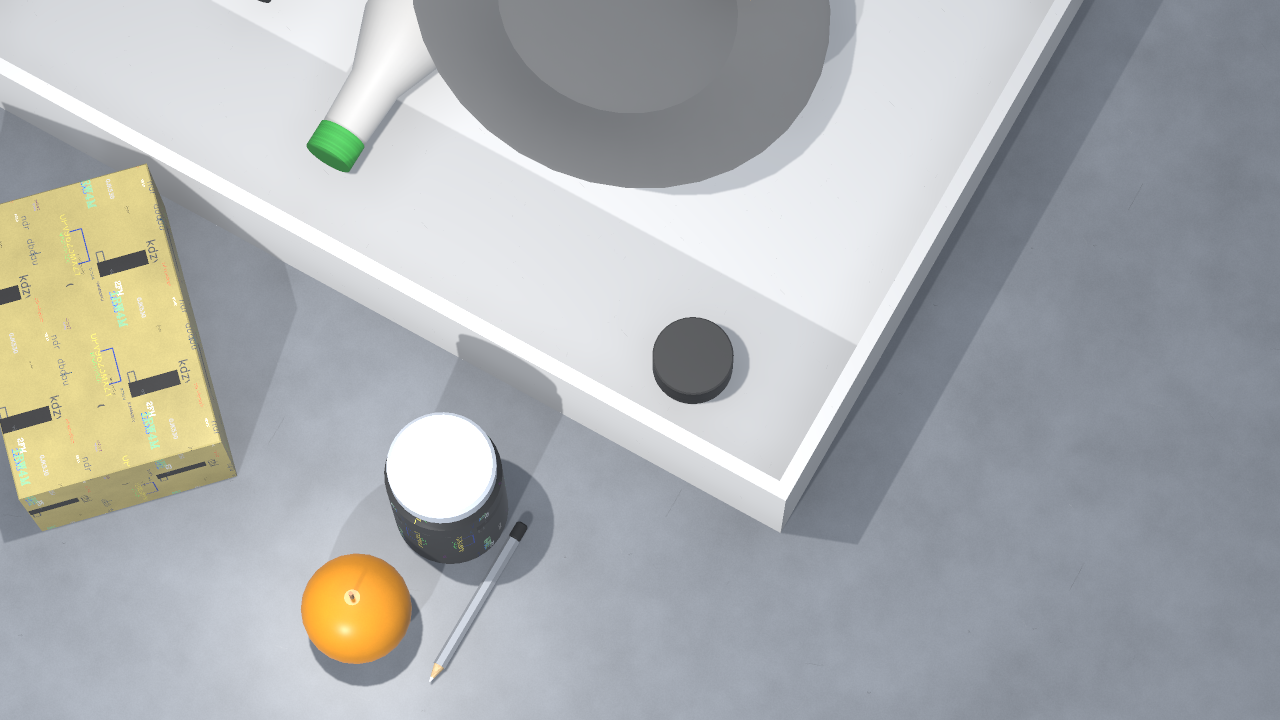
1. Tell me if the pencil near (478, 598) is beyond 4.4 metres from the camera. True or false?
False.
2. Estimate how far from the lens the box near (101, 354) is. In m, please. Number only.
1.87
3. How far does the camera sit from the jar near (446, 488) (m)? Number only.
1.81
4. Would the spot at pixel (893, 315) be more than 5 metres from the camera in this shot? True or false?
False.
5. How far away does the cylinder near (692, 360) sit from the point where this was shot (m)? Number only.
1.92
